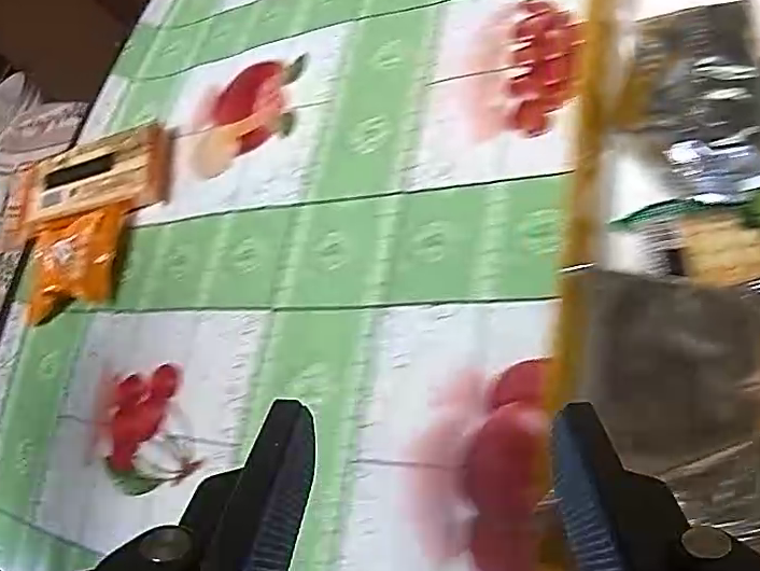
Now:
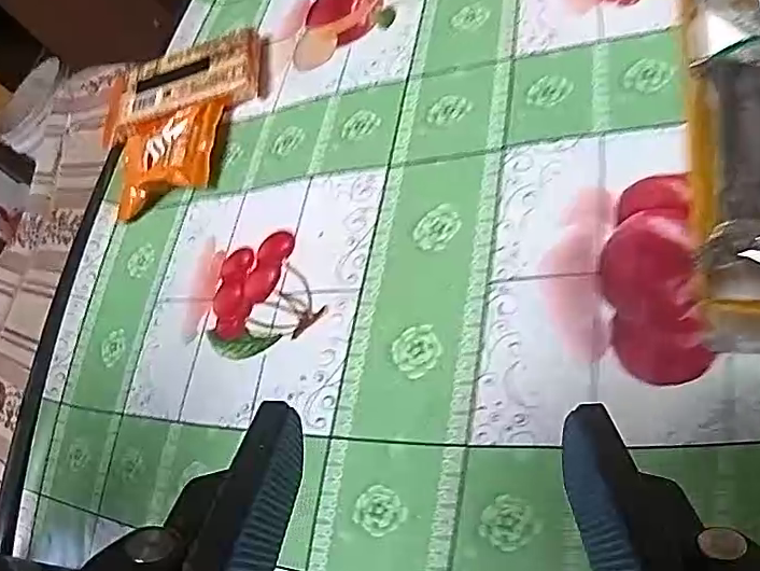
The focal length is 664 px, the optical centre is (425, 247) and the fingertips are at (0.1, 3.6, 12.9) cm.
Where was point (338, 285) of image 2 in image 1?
[216, 436]
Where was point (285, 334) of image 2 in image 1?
[168, 479]
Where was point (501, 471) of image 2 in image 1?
out of view
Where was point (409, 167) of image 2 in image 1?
[290, 313]
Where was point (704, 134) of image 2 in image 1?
[575, 339]
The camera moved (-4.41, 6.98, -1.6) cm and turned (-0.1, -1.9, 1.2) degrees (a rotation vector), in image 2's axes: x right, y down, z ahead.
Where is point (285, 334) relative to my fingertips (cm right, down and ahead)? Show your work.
In image 1: (168, 479)
Lens distortion: too large to triangulate
Estimated depth ~ 30.0 cm
Right of the camera = (x - centre x) * depth / focal length = (285 - 425) * 30.0 / 664 = -6.3 cm
Down from the camera = (y - centre y) * depth / focal length = (334 - 247) * 30.0 / 664 = 3.9 cm
Offset = (right, down, depth) - fingertips = (-6.3, 3.9, 30.0) - (0.1, 3.6, 12.9) = (-6.4, 0.3, 17.1) cm
Would closing now pinch that exact spot? no
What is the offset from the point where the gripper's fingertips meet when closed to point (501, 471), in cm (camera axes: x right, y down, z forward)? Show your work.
In image 1: out of view, so can't triangulate
Estimated depth ~ 22.8 cm
Right of the camera ~ 2.7 cm
Down from the camera ~ 8.0 cm
Offset = (right, down, depth) - fingertips = (2.7, 8.0, 22.8) - (0.1, 3.6, 12.9) = (2.6, 4.4, 9.9) cm
Would closing now pinch that exact spot? no
